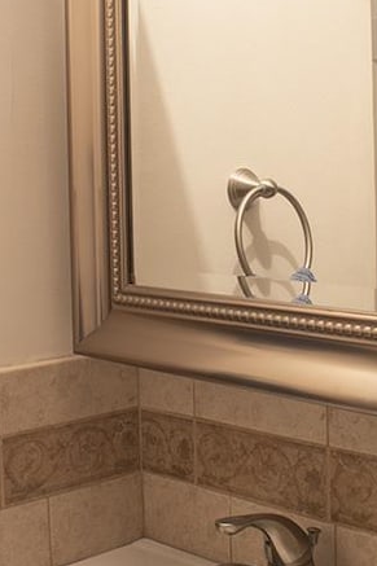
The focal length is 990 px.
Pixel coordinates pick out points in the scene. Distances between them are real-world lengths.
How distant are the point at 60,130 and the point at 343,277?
45 centimetres

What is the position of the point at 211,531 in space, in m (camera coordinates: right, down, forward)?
(0.03, 0.31, 1.24)

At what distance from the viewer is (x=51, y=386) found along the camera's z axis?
122cm

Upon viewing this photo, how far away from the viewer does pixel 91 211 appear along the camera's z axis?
3.96ft

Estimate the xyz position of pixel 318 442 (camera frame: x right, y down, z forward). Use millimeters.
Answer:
(144, 177, 1095)

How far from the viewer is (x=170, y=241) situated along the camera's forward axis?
3.82 ft

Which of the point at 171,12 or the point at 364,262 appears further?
the point at 171,12

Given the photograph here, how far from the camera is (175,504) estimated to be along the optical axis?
1.29 m

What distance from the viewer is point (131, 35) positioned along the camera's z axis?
117cm

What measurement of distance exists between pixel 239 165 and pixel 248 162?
0.01m

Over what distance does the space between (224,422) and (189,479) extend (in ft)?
0.35

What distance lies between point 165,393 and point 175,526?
175 mm

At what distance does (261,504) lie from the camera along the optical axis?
3.84 ft

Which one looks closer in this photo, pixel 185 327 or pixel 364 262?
pixel 364 262

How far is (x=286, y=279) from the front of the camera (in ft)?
3.38

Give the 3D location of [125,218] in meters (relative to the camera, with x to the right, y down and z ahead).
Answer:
(-0.08, -0.08, 1.19)

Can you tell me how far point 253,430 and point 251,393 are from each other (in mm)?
45

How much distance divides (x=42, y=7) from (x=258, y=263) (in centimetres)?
43

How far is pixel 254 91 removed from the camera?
1.06m

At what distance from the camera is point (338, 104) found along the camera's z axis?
98cm

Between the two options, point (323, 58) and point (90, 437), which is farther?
point (90, 437)
